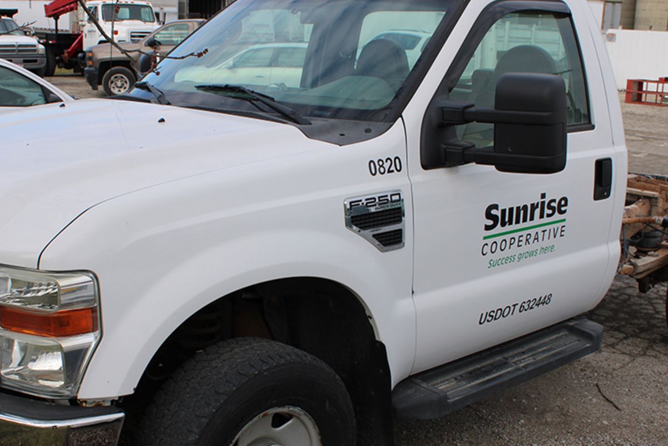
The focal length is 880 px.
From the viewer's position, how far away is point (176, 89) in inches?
157

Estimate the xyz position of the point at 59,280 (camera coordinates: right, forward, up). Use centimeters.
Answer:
(-78, 247, -16)

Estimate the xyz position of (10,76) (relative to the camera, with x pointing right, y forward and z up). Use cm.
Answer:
(-359, 976, 163)

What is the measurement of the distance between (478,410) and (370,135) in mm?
1971

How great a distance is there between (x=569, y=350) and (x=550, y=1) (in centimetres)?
162

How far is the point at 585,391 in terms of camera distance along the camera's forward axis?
16.2 ft

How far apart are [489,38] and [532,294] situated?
114cm

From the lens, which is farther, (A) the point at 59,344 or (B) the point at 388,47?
(B) the point at 388,47

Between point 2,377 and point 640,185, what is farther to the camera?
point 640,185

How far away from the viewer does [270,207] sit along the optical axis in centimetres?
290

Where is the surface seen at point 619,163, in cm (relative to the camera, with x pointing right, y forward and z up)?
(139, 434, 29)

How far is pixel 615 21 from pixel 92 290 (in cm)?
3210

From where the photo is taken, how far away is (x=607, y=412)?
183 inches

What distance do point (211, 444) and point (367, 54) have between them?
5.82 ft

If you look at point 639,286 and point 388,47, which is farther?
point 639,286

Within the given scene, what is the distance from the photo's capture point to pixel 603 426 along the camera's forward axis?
14.7ft

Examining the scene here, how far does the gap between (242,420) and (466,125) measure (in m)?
1.61

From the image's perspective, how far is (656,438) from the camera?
4.36 metres

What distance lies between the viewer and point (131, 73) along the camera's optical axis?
2065 cm

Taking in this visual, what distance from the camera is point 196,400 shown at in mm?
2669

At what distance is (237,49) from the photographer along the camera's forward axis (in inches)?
161

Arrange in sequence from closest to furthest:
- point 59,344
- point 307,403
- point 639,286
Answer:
point 59,344 → point 307,403 → point 639,286

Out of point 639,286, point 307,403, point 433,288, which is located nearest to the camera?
point 307,403
